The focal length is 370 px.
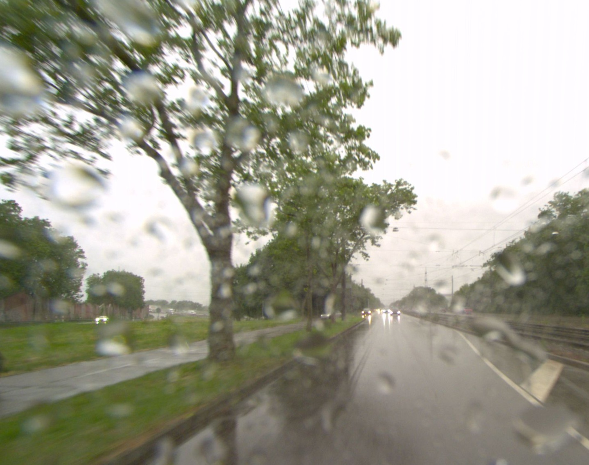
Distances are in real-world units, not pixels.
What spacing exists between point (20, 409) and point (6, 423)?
1.44m

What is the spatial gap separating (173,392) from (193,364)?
14.5 ft

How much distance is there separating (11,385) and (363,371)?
835 cm

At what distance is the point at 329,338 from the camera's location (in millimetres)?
17558

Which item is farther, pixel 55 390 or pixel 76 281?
pixel 76 281

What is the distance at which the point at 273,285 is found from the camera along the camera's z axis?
7266 centimetres

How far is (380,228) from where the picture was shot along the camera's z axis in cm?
2880

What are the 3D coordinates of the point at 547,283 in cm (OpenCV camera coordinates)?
(3982, 715, 5132)

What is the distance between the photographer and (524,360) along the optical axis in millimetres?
8740

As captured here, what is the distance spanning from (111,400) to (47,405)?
1.16 meters

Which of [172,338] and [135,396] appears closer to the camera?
[135,396]

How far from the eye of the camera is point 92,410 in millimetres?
7135

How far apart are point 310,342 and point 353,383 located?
7409 millimetres

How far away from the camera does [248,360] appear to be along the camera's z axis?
11145 mm

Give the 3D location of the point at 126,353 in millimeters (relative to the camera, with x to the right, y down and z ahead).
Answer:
(-6232, 4780, 15861)

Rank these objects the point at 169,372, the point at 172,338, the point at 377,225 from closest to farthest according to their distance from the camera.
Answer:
the point at 169,372 → the point at 172,338 → the point at 377,225

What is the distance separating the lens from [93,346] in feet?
68.3

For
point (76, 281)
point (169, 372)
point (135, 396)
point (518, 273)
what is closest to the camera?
point (135, 396)

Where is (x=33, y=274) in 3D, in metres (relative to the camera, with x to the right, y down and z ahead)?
(-37.16, 7.35, 66.94)

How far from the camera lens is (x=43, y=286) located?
73.5m

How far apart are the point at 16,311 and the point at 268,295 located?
35304mm

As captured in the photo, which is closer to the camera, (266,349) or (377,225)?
(266,349)

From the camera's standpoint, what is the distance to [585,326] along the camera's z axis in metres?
19.0
